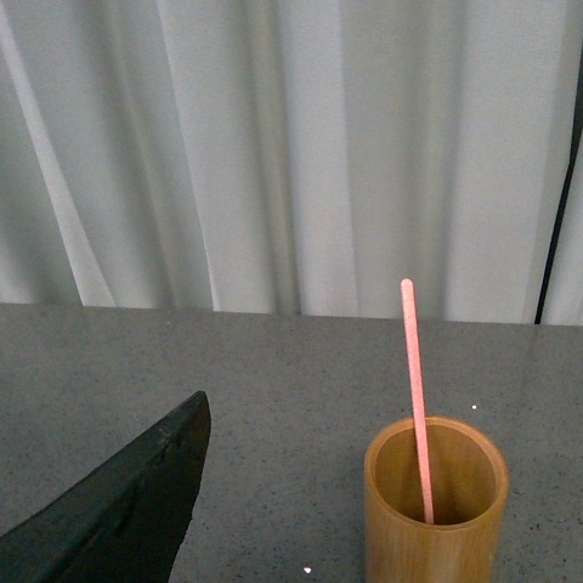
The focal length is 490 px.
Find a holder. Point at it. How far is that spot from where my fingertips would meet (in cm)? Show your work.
Where the fingertips would meet: pixel (397, 406), depth ≈ 10.0 cm
Holder: pixel (436, 535), depth ≈ 24.4 cm
Forward = object depth − fingertip depth = 24.4 − 10.0 = 14.4 cm
Right of the fingertips ≈ 3.1 cm
Down from the fingertips ≈ 9.8 cm
Distance = √(forward² + right² + down²) = √(14.4² + 3.1² + 9.8²) = 17.7 cm
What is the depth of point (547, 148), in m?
0.521
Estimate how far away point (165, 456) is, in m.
0.079
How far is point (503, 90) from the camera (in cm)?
49.1
